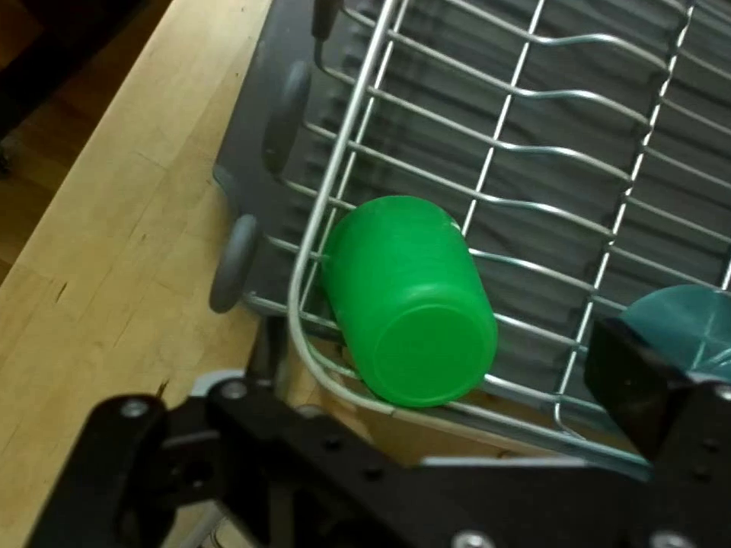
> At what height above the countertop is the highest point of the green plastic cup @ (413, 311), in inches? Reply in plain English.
It reaches 5.5 inches.
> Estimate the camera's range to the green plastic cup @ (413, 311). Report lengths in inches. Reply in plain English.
The green plastic cup @ (413, 311) sits about 8.1 inches away.
